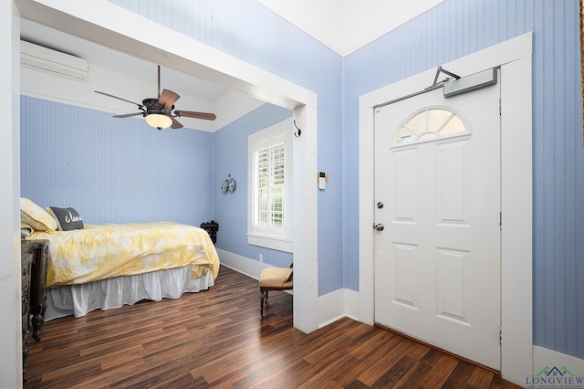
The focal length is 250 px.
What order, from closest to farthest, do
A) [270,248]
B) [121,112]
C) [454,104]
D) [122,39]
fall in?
[122,39]
[454,104]
[270,248]
[121,112]

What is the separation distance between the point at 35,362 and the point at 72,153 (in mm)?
3453

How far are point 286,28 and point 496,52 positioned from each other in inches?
65.3

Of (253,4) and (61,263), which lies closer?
(253,4)

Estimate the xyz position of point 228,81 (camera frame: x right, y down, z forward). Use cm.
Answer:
(-50, -88, 197)

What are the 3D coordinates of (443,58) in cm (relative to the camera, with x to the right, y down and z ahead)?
(123, -110, 205)

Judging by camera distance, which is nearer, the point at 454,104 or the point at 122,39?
the point at 122,39

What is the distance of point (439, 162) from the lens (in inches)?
81.1

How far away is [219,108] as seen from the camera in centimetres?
560

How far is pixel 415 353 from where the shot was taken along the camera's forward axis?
199 cm

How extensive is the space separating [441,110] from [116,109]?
16.8 ft

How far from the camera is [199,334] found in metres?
2.31

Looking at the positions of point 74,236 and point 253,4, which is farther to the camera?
point 74,236

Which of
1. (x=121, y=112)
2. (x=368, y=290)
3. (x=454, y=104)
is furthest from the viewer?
(x=121, y=112)

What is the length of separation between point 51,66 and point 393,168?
5.11m

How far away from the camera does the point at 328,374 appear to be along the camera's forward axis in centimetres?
175

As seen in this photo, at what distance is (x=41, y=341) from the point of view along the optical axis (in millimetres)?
2186

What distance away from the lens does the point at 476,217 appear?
1.87m

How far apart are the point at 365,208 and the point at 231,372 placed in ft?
5.79

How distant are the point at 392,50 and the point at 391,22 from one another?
0.27 meters

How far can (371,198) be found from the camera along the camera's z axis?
8.08 feet

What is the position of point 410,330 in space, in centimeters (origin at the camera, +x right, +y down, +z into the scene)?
(104, 119, 221)

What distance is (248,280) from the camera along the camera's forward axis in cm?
399
